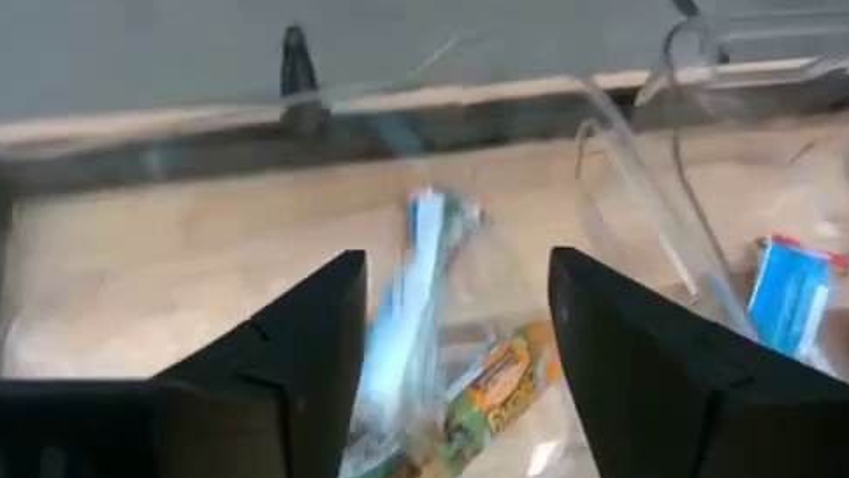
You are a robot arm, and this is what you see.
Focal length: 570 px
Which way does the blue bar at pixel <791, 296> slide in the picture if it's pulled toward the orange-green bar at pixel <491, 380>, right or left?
Left.
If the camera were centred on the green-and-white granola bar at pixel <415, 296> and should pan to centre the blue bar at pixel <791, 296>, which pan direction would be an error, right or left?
Left.
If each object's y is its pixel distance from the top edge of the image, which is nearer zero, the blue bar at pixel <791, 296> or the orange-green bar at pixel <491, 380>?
The blue bar.
